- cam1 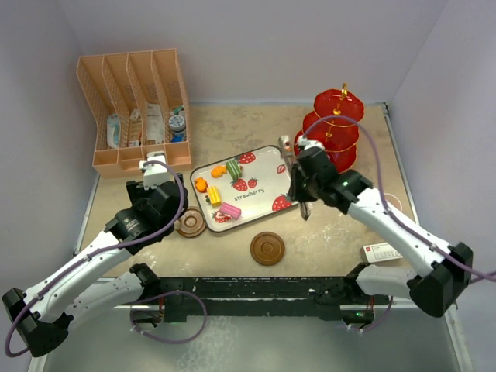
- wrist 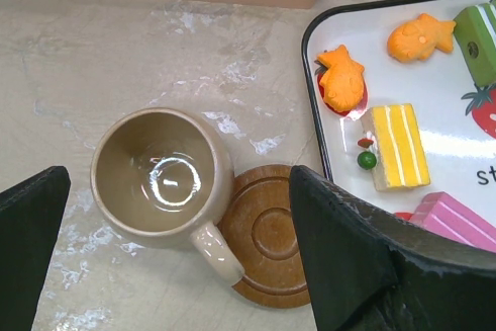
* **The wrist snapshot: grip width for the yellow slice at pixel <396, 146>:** 3.5 centimeters
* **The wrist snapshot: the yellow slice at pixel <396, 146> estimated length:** 6.4 centimeters
